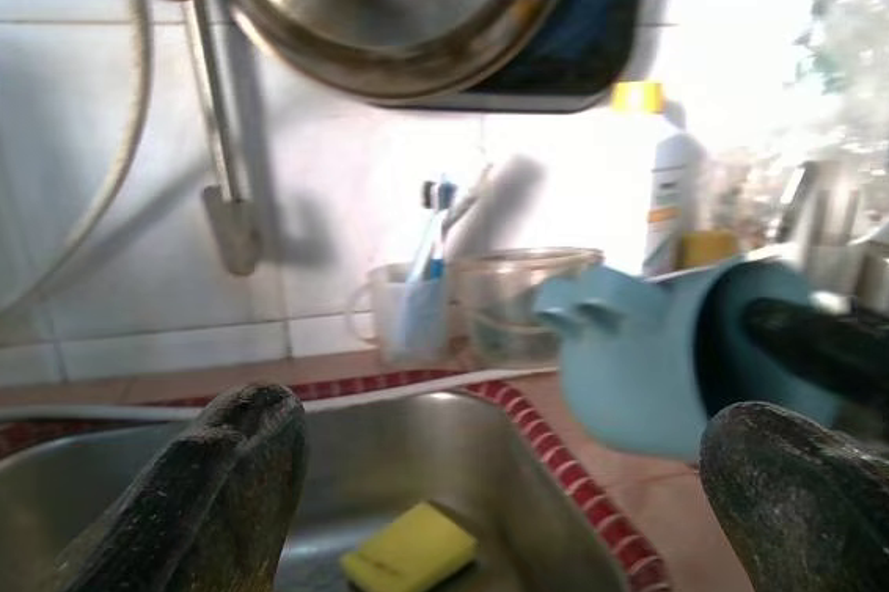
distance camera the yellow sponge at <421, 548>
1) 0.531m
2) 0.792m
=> 1
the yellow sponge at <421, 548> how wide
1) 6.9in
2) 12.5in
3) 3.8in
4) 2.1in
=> 3
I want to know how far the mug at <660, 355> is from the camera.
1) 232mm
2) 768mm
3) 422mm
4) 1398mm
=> 1
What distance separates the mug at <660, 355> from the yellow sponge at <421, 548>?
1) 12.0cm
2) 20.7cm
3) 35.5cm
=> 3
